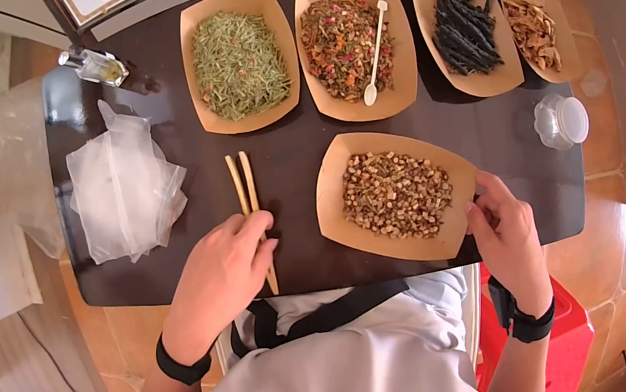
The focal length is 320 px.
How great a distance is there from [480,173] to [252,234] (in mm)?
242

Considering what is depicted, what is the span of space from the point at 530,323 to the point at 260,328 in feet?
1.059

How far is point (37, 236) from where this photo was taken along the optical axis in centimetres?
102.9

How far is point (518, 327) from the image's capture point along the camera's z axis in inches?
9.90

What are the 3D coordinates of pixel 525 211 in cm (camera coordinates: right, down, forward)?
(21.1, 1.1, 26.2)

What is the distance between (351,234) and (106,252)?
299mm

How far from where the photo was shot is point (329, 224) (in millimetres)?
333

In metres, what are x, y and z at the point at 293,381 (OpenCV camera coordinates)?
(-0.012, 0.159, 0.241)

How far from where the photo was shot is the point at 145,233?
0.332 metres

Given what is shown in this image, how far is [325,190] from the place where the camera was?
33.6cm

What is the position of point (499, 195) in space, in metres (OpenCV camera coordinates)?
(0.186, -0.003, 0.278)

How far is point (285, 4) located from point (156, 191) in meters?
0.258

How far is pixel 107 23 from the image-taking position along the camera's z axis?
0.373 m

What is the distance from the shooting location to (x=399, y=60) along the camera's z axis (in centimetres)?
32.5

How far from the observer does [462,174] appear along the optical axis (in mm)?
323

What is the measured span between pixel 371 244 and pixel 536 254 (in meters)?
0.179

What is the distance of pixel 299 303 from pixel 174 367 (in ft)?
0.565

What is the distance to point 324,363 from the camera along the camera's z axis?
0.851 ft
